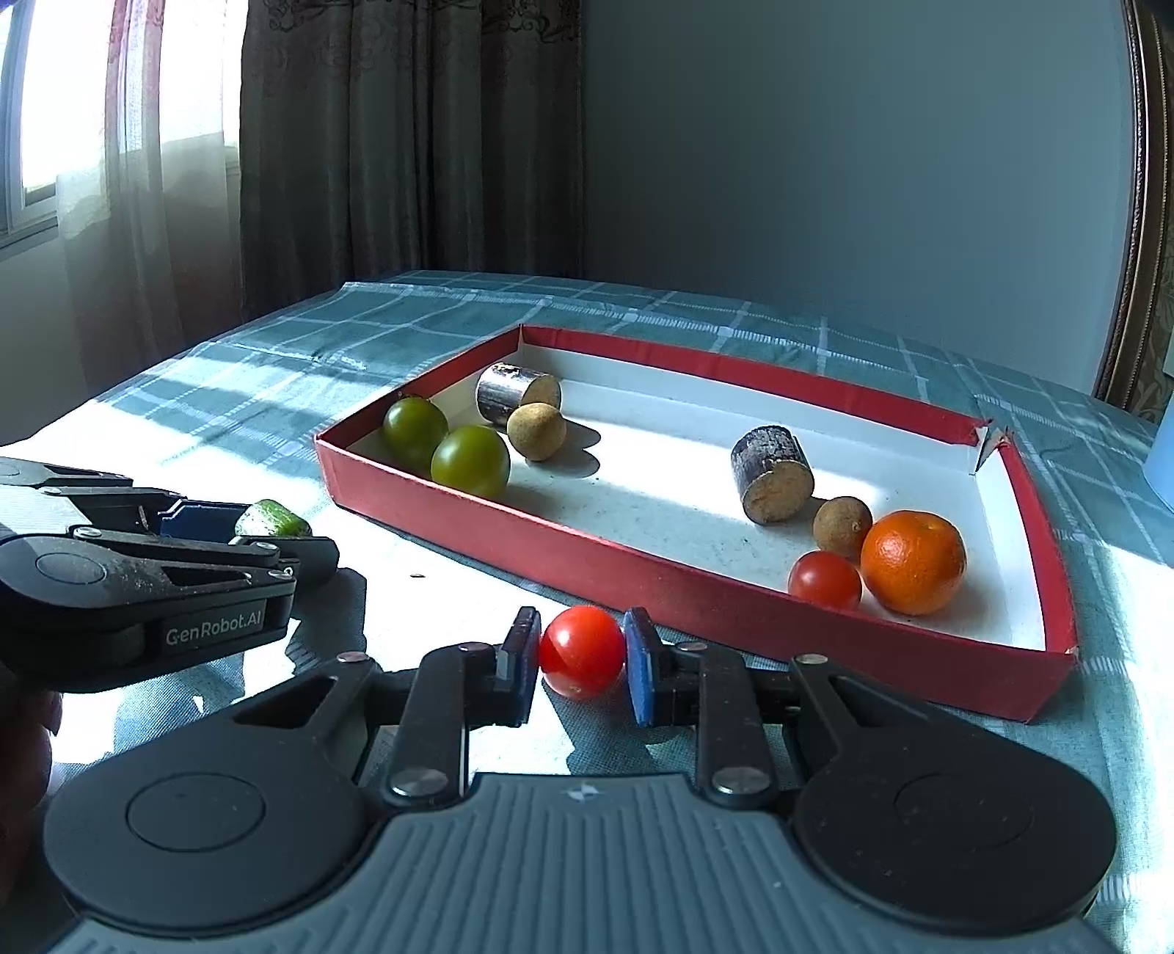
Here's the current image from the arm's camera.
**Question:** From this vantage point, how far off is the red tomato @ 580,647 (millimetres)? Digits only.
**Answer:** 129

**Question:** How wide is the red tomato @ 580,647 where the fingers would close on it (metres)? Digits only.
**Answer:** 0.023

